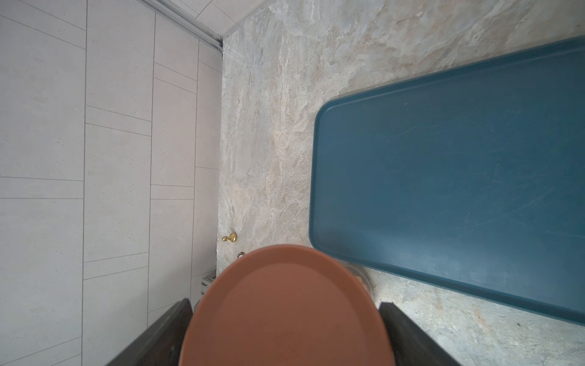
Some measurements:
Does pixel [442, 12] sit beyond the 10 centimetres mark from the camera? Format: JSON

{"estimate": true}

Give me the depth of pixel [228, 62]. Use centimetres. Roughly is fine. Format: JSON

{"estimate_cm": 62}

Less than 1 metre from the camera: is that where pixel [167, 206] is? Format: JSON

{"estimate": true}

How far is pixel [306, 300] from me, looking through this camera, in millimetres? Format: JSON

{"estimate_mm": 80}

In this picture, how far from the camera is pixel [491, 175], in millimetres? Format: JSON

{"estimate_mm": 250}

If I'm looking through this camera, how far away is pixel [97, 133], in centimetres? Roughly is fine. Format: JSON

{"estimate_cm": 48}

